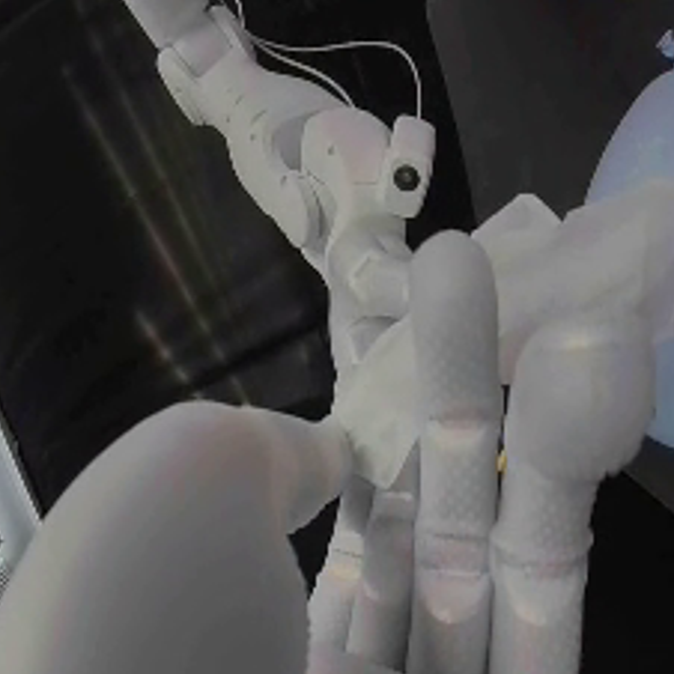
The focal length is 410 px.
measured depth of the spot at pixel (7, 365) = 1.13 m
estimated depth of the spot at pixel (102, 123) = 1.11 m
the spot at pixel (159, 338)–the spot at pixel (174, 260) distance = 0.20 m
